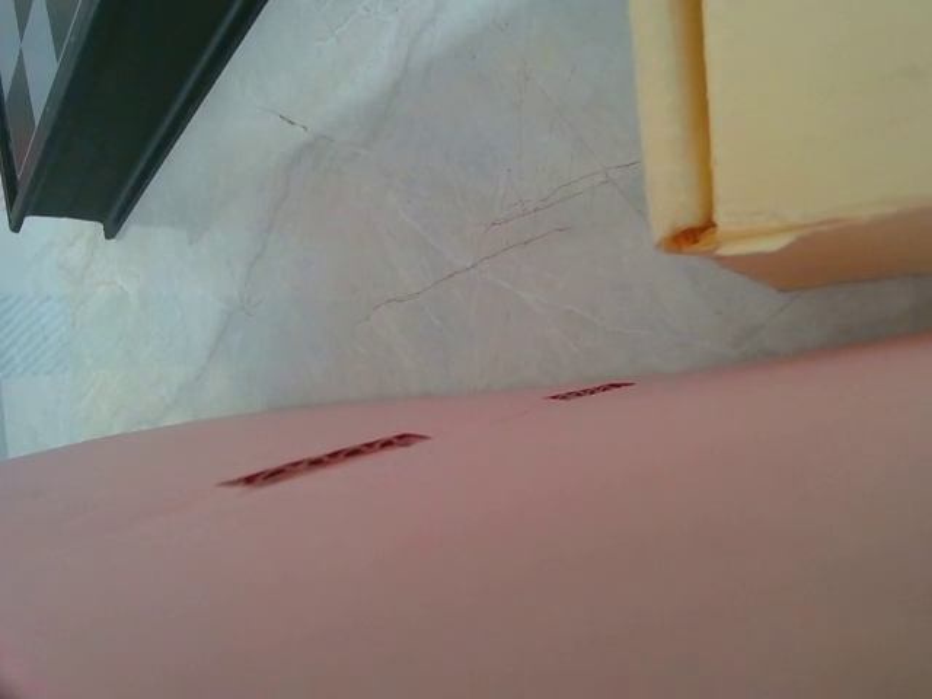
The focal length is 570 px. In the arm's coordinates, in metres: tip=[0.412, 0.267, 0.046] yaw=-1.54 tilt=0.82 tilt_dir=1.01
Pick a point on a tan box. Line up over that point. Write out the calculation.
Tan box: at (788, 123)
Spot straight below the gripper: (580, 513)
Error right in the image ≈ 0.048 m
Error up in the image ≈ 0.058 m
Image right, in the arm's axes = (cos(yaw), sin(yaw)) = (cos(-1.54), sin(-1.54)) = (0.031, -1.000)
Image up, in the arm's axes = (-sin(yaw), cos(yaw)) = (1.000, 0.031)
Move = error right × image right + error up × image up = 0.048 × (0.031, -1.000) + 0.058 × (1.000, 0.031) = (0.059, -0.046) m
New position = tip + move = (0.412, 0.267) + (0.059, -0.046) = (0.471, 0.221) m
Length of the move = √(0.059² + (-0.046)²) = 0.075 m
Already lined up (within 0.02 m)? 0.075 ≥ 0.02, so no
